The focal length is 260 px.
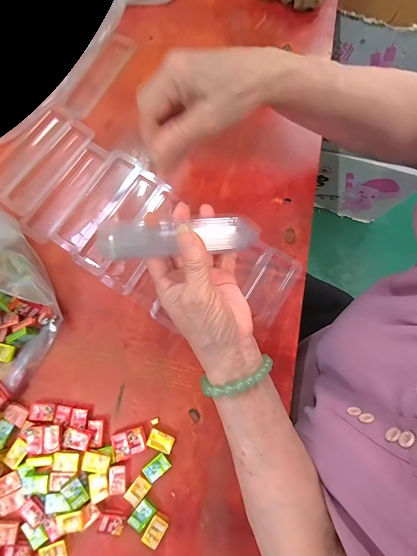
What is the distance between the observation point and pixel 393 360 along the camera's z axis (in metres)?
0.231

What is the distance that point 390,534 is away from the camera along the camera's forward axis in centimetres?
16.5

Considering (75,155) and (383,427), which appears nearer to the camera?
(383,427)

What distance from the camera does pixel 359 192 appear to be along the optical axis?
0.873 meters

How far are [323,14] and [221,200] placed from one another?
321mm

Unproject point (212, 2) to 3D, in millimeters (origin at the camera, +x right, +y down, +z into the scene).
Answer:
(6, -401, 373)

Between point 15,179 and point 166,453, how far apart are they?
1.212 ft

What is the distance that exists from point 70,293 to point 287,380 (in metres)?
0.266

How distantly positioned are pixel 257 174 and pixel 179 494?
370 mm

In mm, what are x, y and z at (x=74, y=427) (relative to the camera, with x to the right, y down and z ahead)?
(-138, 153, 264)

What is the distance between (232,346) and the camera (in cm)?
20.8

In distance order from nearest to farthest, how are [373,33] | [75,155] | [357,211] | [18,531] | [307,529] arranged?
[307,529] < [18,531] < [75,155] < [373,33] < [357,211]

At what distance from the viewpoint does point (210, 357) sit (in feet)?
0.678

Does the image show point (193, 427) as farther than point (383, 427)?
Yes

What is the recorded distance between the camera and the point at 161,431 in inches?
10.59

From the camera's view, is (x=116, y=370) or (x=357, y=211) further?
(x=357, y=211)

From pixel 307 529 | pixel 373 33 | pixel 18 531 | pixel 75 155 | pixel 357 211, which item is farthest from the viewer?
pixel 357 211

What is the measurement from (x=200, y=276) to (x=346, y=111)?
0.661ft

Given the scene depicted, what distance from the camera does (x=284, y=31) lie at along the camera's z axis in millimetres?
363

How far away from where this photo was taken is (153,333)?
0.288 m

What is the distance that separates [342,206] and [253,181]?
2.627 feet

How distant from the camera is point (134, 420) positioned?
0.272 m

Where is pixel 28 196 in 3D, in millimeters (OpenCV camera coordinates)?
(-223, -101, 318)
